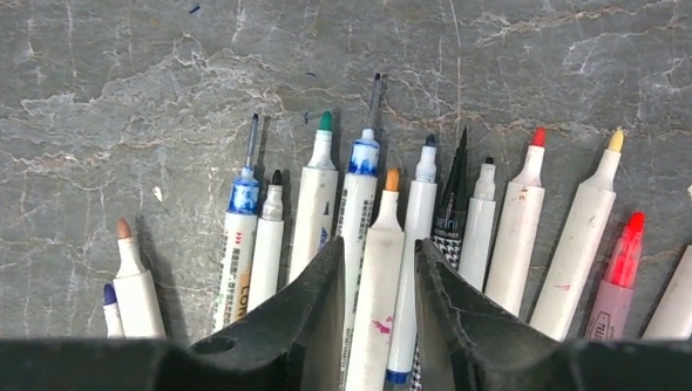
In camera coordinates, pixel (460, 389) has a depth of 0.071 m.
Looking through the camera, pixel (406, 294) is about 0.173 m away.
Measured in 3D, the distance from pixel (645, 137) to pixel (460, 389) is 0.139 m.
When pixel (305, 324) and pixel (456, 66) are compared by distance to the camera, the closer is pixel (305, 324).
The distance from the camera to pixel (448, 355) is 0.081 m.
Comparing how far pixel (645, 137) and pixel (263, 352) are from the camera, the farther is pixel (645, 137).
